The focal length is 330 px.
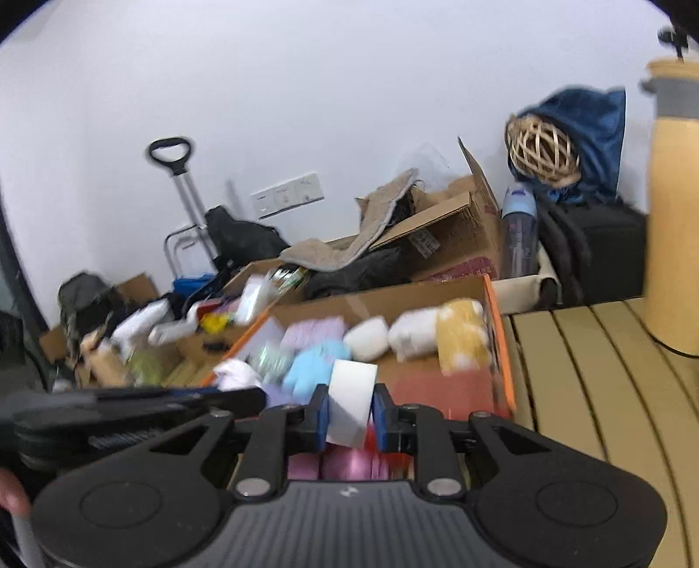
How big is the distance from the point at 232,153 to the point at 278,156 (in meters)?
0.18

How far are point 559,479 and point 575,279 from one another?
0.40 metres

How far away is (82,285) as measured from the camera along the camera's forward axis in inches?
47.26

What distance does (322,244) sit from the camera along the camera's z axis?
650mm

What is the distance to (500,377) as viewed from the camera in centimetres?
22.8

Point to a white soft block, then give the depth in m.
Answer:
(350, 398), 0.134 m

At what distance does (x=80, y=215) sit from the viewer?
4.032 ft

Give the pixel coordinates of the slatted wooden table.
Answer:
[590, 372]

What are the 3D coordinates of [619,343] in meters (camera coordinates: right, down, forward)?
(0.301, 0.031, 0.271)

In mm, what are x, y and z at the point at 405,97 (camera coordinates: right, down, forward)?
(150, -597, 736)

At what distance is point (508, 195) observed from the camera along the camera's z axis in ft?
1.68

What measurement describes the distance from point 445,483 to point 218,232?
0.92 meters

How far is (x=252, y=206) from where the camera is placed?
102.9 centimetres

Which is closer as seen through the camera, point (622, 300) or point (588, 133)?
point (622, 300)

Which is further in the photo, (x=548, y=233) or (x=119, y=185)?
(x=119, y=185)

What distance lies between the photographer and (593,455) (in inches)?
7.44

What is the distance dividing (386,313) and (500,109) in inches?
27.61

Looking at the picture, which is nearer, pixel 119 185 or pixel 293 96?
pixel 293 96

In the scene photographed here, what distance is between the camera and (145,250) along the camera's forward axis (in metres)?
1.24
